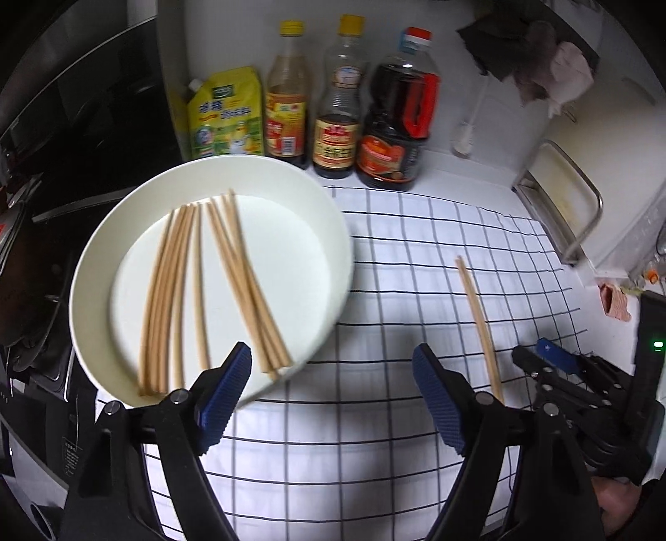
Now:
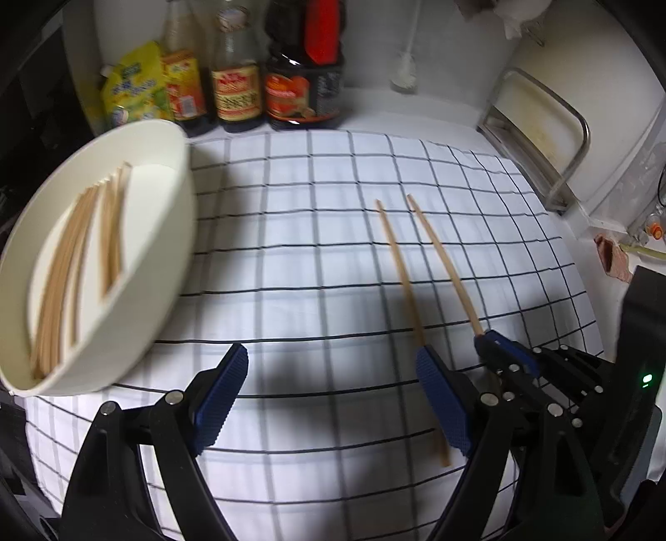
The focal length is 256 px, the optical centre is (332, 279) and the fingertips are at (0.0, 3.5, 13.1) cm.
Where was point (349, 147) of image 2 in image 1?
[429, 211]
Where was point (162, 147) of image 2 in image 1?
[282, 186]
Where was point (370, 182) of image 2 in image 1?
[445, 244]
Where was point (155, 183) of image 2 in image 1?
[267, 216]
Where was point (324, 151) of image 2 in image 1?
[411, 213]
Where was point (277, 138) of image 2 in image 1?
[374, 196]
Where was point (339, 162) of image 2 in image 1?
[422, 224]
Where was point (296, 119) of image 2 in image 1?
[383, 178]
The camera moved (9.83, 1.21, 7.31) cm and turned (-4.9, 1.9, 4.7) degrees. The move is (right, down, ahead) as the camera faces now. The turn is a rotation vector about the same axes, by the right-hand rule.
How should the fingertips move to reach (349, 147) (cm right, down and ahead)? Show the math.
Match in image 1: (429, 211)
Lens distortion: too large to triangulate
Estimated depth ≈ 25.8 cm
Right of the camera ≈ 1.9 cm
Down from the camera ≈ -14.8 cm
From the fingertips = (right, down, depth) - fingertips = (1.9, -14.8, 25.8) - (0.0, 3.5, 13.1) = (1.9, -18.3, 12.7) cm
Would the fingertips close on that exact spot? no
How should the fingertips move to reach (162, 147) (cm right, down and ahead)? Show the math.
Match in image 1: (282, 186)
Lens distortion: too large to triangulate
Estimated depth ≈ 19.2 cm
Right of the camera ≈ -17.3 cm
Down from the camera ≈ -13.5 cm
From the fingertips = (right, down, depth) - fingertips = (-17.3, -13.5, 19.2) - (0.0, 3.5, 13.1) = (-17.3, -17.0, 6.1) cm
Would the fingertips close on that exact spot? no
